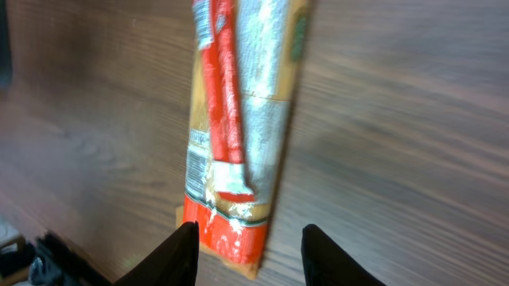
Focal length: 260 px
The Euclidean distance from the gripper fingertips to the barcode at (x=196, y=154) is 13.2 cm.
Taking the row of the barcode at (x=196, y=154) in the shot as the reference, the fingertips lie below it.
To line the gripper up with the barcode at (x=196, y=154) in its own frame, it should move 4.7 cm left and 2.8 cm down.
